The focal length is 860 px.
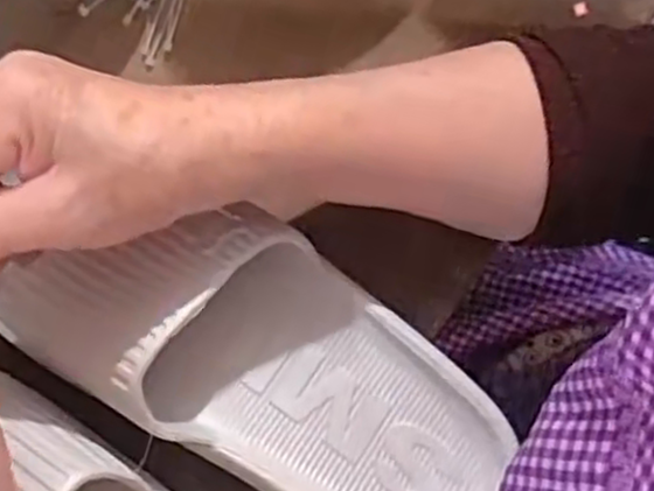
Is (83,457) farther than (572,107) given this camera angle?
No

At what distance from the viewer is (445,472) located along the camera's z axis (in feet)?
1.18

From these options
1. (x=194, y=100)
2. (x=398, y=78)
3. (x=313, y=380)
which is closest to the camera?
(x=194, y=100)

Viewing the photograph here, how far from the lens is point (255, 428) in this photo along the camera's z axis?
353 mm

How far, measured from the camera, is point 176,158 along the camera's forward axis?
27.9 cm

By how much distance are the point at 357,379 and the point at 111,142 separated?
155mm

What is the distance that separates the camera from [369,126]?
0.32 meters

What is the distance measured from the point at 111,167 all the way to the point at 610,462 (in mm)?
186

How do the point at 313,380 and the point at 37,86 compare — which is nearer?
the point at 37,86

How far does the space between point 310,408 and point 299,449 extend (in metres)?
0.02

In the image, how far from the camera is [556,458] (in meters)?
0.31

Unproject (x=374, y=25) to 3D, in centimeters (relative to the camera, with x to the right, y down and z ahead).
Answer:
(2.3, -10.9, 42.7)

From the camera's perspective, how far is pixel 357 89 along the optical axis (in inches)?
12.61

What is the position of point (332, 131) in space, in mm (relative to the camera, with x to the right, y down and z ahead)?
(2, -41, 311)

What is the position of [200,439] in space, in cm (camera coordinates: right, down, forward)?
(-5.1, 7.8, 34.2)

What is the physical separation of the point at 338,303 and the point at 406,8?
0.520 ft

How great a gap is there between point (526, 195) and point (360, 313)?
0.08m

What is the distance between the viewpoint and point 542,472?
0.32 m

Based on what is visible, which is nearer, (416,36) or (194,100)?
(194,100)

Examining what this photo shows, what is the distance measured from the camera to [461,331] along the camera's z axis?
582 mm

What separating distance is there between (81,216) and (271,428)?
0.13m

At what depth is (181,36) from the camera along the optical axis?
0.41m

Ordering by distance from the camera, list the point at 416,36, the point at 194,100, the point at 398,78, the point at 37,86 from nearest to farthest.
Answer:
the point at 37,86 < the point at 194,100 < the point at 398,78 < the point at 416,36
